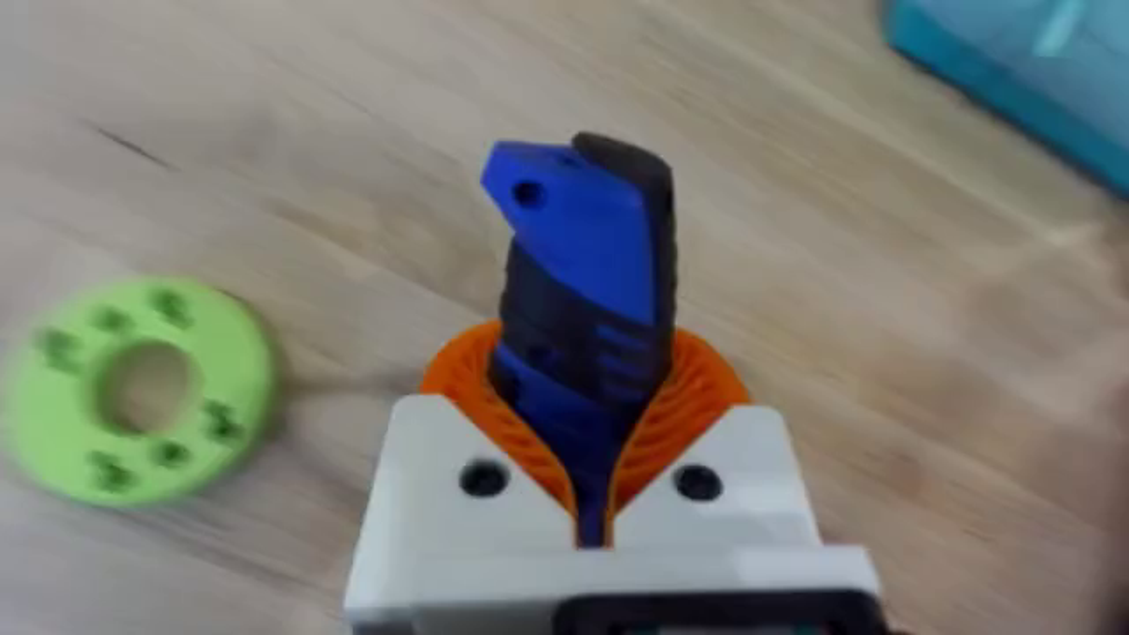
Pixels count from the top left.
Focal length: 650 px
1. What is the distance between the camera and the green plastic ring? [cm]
Estimated at 23.5 cm.
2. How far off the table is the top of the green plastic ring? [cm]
Its top is 2.3 cm up.
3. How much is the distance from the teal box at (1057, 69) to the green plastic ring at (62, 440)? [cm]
Approximately 47.5 cm.
